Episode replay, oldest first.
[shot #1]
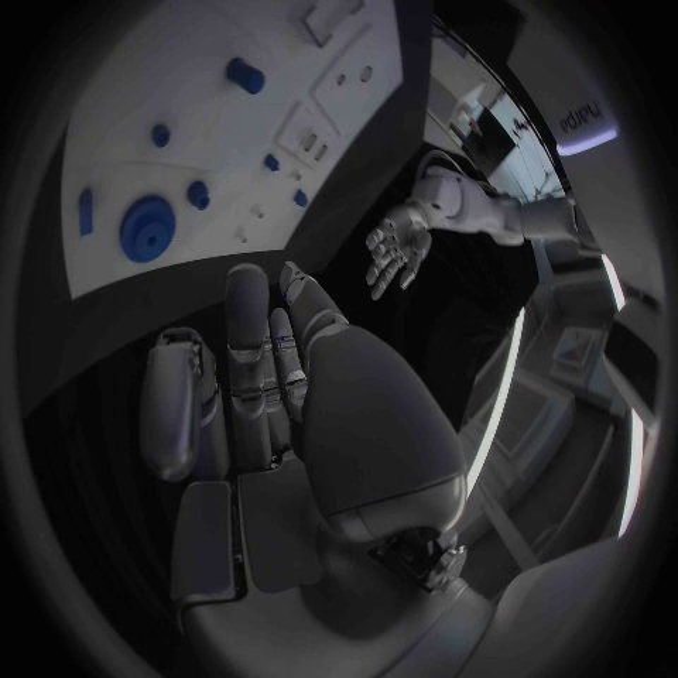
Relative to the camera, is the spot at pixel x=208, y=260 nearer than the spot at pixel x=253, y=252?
yes

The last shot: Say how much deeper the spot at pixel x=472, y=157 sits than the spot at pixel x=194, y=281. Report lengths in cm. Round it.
86 centimetres

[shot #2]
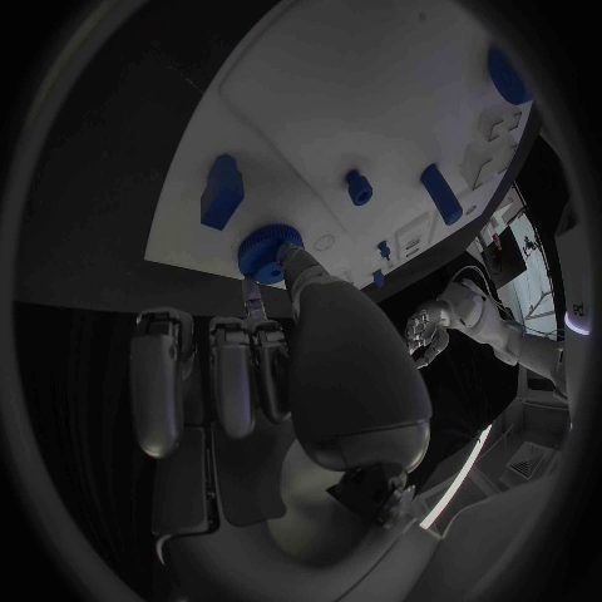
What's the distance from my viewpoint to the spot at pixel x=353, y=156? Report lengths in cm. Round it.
8 centimetres

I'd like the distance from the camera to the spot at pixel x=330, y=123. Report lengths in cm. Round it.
6 centimetres

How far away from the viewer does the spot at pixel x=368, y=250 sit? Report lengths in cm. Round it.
21 centimetres

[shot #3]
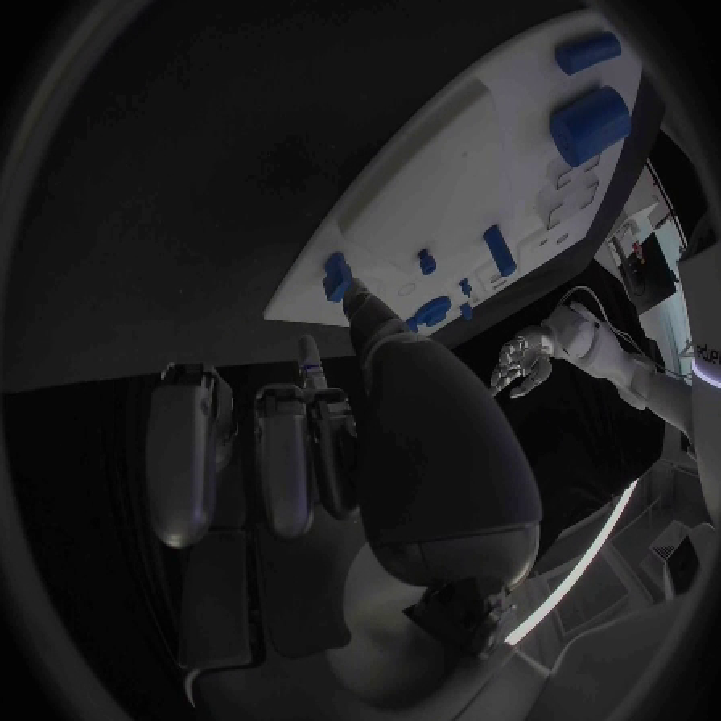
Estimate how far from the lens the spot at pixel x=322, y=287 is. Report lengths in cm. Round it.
20 centimetres

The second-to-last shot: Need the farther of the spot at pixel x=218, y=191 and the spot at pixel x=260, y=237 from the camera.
the spot at pixel x=260, y=237

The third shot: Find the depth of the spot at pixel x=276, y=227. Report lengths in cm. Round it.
13 centimetres

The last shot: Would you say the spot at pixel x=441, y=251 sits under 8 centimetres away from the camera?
no

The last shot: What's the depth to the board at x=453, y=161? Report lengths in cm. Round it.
10 centimetres

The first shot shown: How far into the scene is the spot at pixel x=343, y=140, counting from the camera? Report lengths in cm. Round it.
25 centimetres

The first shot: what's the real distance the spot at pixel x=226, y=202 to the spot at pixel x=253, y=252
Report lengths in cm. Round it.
12 centimetres

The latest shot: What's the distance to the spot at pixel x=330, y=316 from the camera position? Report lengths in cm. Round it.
25 centimetres

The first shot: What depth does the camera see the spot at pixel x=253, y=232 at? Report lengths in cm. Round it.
27 centimetres

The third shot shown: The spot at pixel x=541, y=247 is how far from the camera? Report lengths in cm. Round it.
23 centimetres

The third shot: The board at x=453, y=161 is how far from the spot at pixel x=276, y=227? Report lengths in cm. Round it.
12 centimetres

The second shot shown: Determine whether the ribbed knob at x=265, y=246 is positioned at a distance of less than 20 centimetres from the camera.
yes

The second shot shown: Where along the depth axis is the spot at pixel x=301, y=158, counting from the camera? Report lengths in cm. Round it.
7 centimetres

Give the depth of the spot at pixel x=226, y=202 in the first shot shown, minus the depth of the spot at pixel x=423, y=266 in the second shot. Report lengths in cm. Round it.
-23 centimetres

